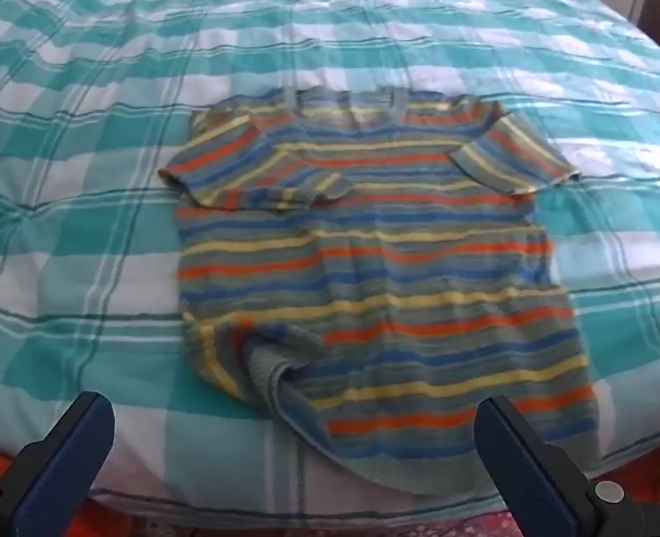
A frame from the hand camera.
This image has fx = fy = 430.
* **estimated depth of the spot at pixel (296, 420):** 28 centimetres.
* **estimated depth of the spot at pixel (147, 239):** 41 centimetres.
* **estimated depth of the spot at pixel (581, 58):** 66 centimetres.
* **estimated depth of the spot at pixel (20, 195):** 45 centimetres.
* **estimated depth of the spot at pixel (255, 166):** 47 centimetres.
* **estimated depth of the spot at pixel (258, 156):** 48 centimetres.
